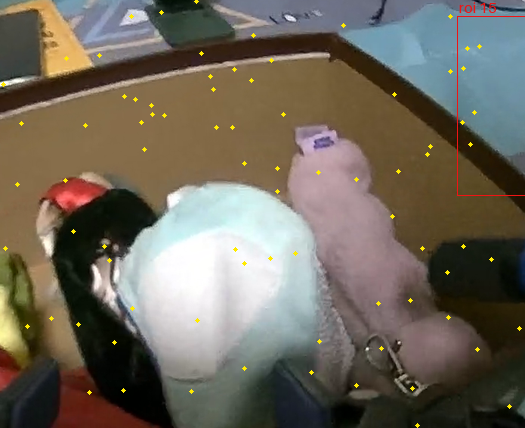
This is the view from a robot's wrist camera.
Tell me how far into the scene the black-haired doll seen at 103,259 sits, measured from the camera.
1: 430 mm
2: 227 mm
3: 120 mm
2: 227 mm
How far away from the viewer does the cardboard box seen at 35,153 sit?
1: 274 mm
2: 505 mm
1: 274 mm
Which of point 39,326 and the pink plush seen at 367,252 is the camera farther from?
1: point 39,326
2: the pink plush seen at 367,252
1: point 39,326
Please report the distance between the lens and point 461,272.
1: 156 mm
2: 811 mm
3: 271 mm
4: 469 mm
1: 156 mm
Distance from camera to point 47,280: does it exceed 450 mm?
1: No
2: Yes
1: No
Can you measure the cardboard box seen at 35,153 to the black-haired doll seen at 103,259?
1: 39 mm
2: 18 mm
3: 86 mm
3: 86 mm
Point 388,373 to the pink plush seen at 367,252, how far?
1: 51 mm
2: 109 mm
1: 51 mm
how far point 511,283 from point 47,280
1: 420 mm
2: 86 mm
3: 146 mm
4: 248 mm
4: 248 mm
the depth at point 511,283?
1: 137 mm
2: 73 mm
1: 137 mm
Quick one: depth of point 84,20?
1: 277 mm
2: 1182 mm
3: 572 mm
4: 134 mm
3: 572 mm
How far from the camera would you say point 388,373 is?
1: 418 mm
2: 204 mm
2: 204 mm
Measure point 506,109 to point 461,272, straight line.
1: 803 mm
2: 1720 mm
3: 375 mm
3: 375 mm
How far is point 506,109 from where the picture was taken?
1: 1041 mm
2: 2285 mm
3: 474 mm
3: 474 mm
